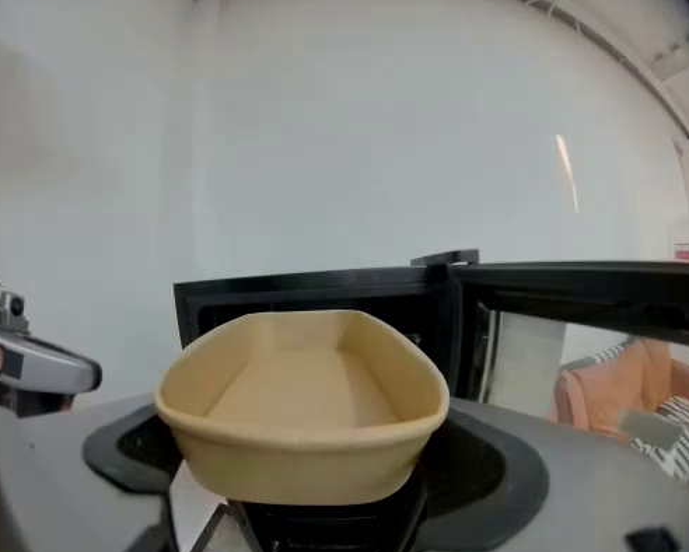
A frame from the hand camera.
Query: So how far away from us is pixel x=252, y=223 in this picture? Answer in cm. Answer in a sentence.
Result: Seen from the camera, pixel x=252, y=223 lies at a depth of 58.7 cm.
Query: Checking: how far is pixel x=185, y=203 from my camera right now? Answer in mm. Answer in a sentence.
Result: Pixel x=185, y=203 appears at a camera distance of 549 mm.
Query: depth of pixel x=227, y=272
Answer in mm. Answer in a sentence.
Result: Pixel x=227, y=272 lies at roughly 580 mm from the camera.
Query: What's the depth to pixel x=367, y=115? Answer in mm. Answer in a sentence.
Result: In this image, the depth of pixel x=367, y=115 is roughly 599 mm.
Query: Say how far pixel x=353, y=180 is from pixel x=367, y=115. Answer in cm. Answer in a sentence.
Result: Pixel x=353, y=180 and pixel x=367, y=115 sit about 23.1 cm from each other.
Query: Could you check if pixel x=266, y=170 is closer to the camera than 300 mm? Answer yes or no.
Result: no
